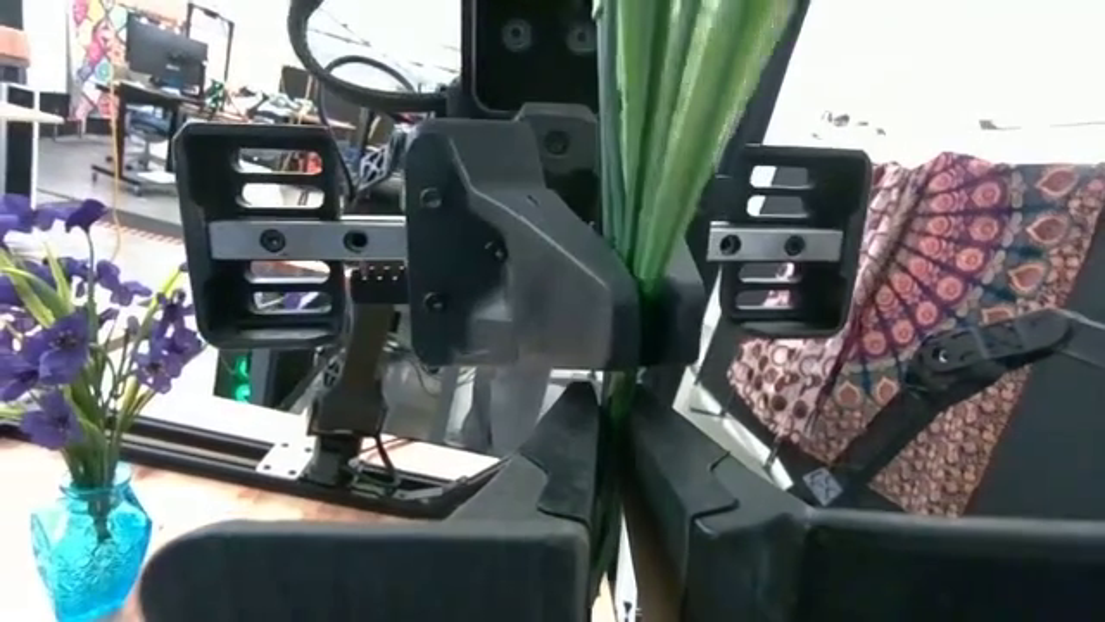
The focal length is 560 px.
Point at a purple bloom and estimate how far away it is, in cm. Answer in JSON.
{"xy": [63, 337], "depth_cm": 34.8}
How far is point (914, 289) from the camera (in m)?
2.363
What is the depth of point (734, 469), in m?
0.071
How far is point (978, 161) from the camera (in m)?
2.195
